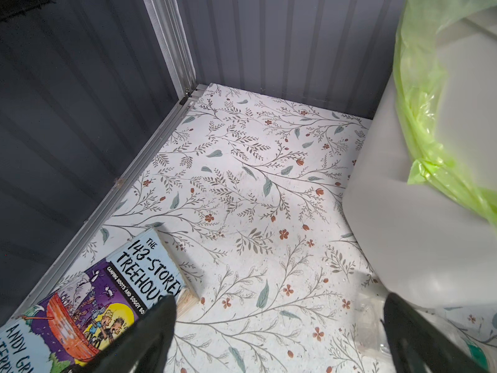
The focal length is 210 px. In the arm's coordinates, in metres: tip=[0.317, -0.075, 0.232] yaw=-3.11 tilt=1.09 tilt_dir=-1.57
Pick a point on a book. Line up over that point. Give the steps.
Book: at (53, 338)
Spot straight below the gripper: (266, 334)
Gap right in the image ≈ -0.242 m
Gap up in the image ≈ -0.003 m
Image right, in the arm's axes = (cos(yaw), sin(yaw)) = (cos(-3.11), sin(-3.11)) = (-1.000, -0.032)
Image up, in the arm's axes = (-sin(yaw), cos(yaw)) = (0.032, -1.000)
Move = gap right × image right + gap up × image up = -0.242 × (-1.000, -0.032) + (-0.003) × (0.032, -1.000) = (0.242, 0.011) m
Target = tip + move = (0.317, -0.075) + (0.242, 0.011) = (0.559, -0.064) m
Length of the move = √(0.242² + 0.011²) = 0.242 m
Lined up before the move (within 0.02 m)? 0.242 ≥ 0.02, so no
